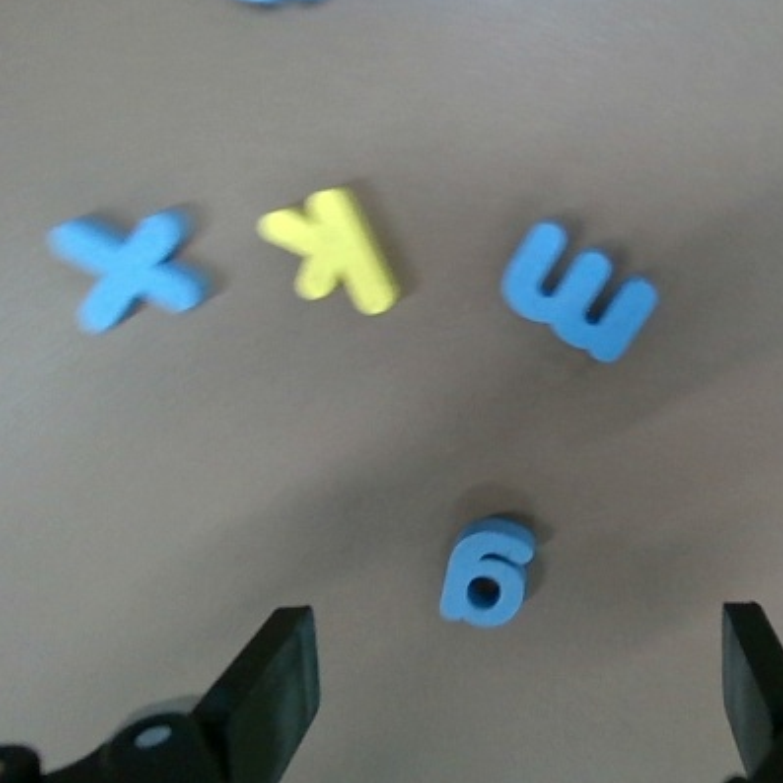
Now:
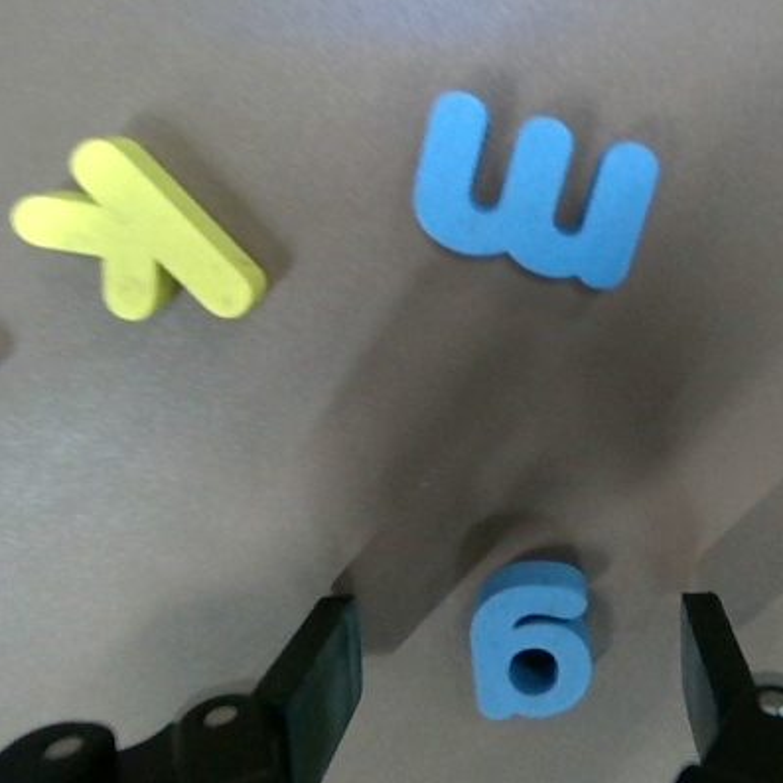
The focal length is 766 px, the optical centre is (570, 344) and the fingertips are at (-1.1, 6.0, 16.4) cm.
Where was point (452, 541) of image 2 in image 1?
[456, 491]
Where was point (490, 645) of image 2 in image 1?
[460, 567]
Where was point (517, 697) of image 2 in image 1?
[467, 607]
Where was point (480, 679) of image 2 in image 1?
[446, 589]
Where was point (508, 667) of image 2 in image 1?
[467, 585]
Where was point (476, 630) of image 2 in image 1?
[454, 554]
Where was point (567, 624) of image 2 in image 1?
[514, 566]
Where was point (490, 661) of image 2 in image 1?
[457, 578]
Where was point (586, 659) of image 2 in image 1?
[521, 593]
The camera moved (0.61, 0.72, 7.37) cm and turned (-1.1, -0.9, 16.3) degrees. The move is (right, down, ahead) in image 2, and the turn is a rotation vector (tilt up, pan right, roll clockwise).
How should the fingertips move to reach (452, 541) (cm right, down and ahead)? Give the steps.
Same point in image 1: (456, 491)
Lens distortion: small
Without the rotation = (456, 491) rotated by (1.1, 0.9, -16.3) degrees = (512, 500)
Shift in x = 512 - 452 = 60 px
Pixels from centre = 512 - 570 = -58 px
Depth = (focal length * move right - pixels from centre * move ahead) / shift = (766 * 0.61 - (-58) * 7.37) / 60 = (467.26 - (-427.46)) / 60 = 894.72 / 60 = 14.9 cm
Right of the camera = (x - centre x) * depth / focal length = (452 - 570) * 14.9 / 766 = -2.3 cm
Down from the camera = (y - centre y) * depth / focal length = (541 - 344) * 14.9 / 766 = 3.8 cm
Offset = (right, down, depth) - fingertips = (-2.3, 3.8, 14.9) - (-1.1, 6.0, 16.4) = (-1.2, -2.2, -1.5) cm
Between the fingers? no
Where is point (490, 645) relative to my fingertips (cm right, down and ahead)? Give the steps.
Same point in image 1: (460, 567)
Lens distortion: small
Without the rotation = (460, 567) rotated by (1.1, 0.9, -16.3) degrees = (537, 571)
Shift in y = 571 - 645 = -74 px
Pixels from centre = 571 - 344 = 227 px
Depth = (focal length * move down - pixels from centre * move ahead) / shift = (766 * 0.72 - 227 * 7.37) / (-74) = (551.52 - 1672.99) / (-74) = -1121.47 / (-74) = 15.2 cm
Right of the camera = (x - centre x) * depth / focal length = (490 - 570) * 15.2 / 766 = -1.6 cm
Down from the camera = (y - centre y) * depth / focal length = (645 - 344) * 15.2 / 766 = 6.0 cm
Offset = (right, down, depth) - fingertips = (-1.6, 6.0, 15.2) - (-1.1, 6.0, 16.4) = (-0.5, 0.0, -1.2) cm
Between the fingers? yes
